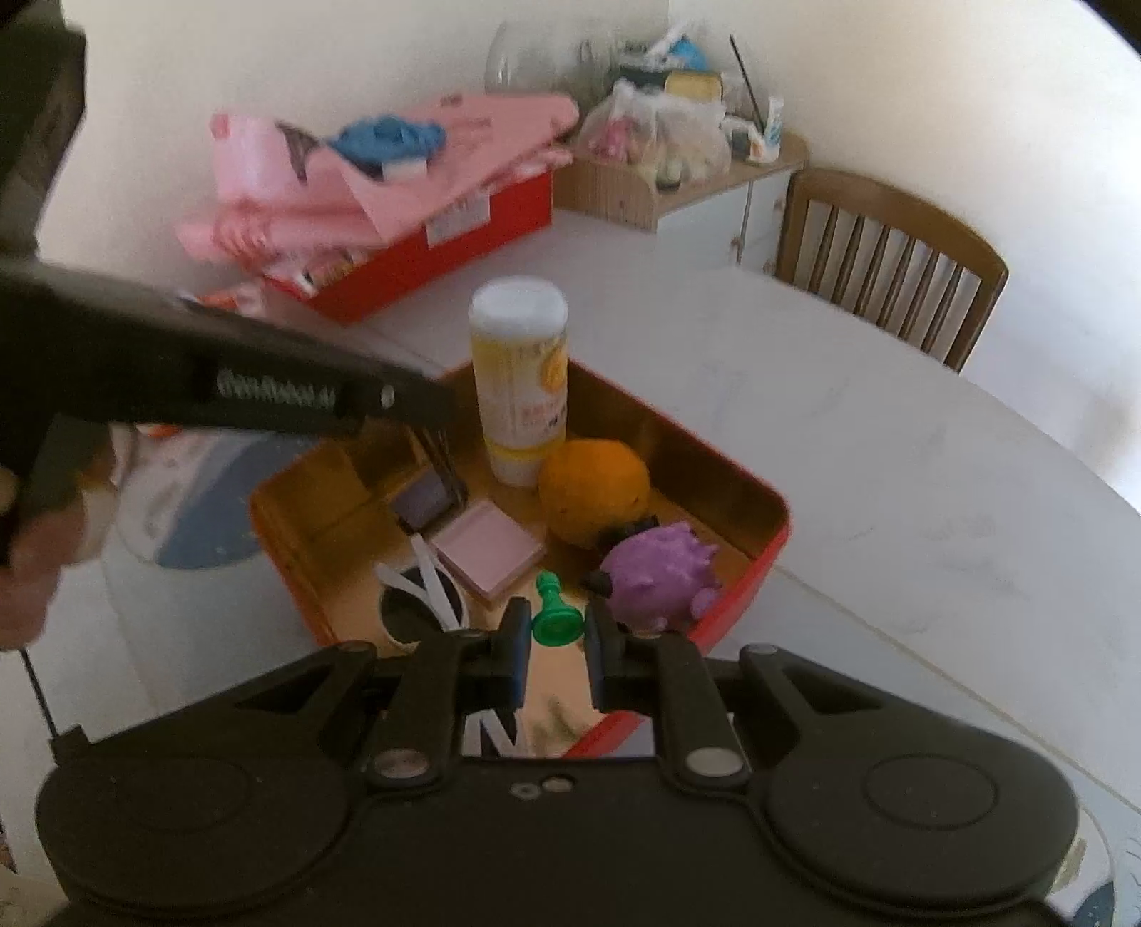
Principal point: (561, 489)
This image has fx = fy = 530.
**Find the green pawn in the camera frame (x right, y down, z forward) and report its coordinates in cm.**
(0.0, 3.6, 13.7)

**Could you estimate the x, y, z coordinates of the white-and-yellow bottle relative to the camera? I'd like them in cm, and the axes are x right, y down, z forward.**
(-1.7, -7.3, 21.9)

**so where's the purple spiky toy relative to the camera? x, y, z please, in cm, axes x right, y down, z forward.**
(4.2, 3.8, 20.4)

